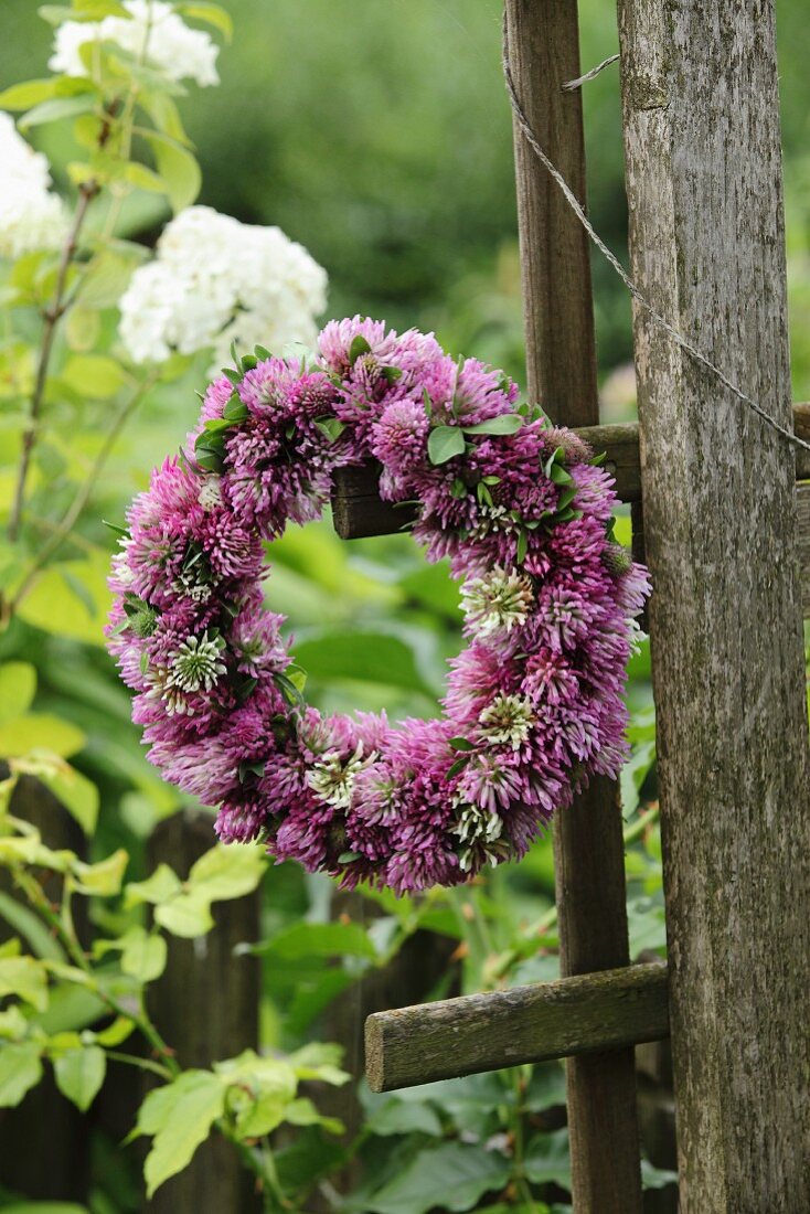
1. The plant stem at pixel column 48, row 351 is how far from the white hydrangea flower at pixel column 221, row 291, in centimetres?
~12.8 centimetres
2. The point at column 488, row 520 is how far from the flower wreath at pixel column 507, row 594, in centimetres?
~3.2 centimetres
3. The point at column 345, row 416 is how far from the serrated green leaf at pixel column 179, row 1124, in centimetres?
~38.8 centimetres
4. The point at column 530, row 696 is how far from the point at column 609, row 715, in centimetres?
~3.8 centimetres
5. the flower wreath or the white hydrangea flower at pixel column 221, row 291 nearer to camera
the flower wreath
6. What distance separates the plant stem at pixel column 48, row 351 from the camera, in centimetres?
~122.6 centimetres
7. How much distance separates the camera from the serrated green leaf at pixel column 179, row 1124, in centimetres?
~103.9 centimetres
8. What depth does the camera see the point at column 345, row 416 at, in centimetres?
~87.2 centimetres
